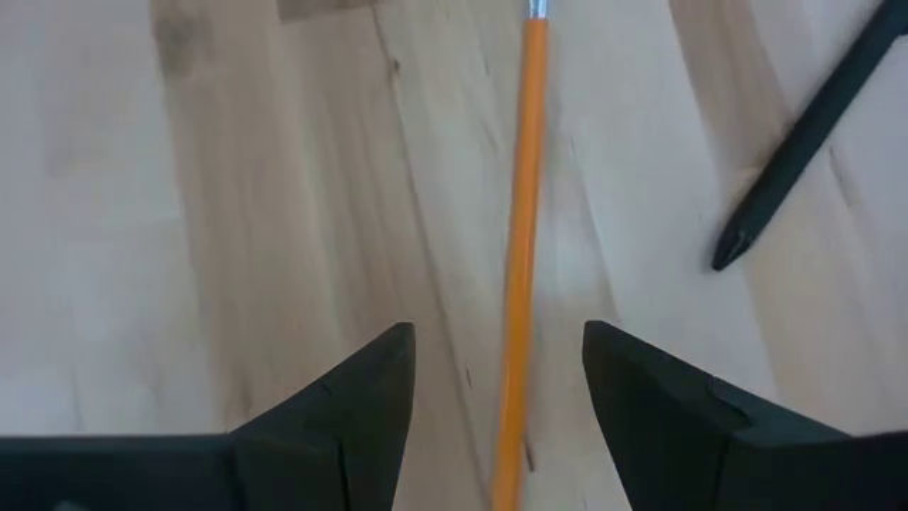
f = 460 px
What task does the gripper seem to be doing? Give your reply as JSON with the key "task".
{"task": "picking up a pencil"}
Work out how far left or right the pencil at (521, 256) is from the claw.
It comes to 1.0 cm to the right.
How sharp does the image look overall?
Slightly soft and blurry
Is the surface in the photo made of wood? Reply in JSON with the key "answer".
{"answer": "yes"}
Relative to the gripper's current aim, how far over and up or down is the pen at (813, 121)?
That's 10.4 cm to the right and 4.5 cm up.
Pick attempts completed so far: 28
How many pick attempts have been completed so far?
So far, 28 pick attempts have been completed.
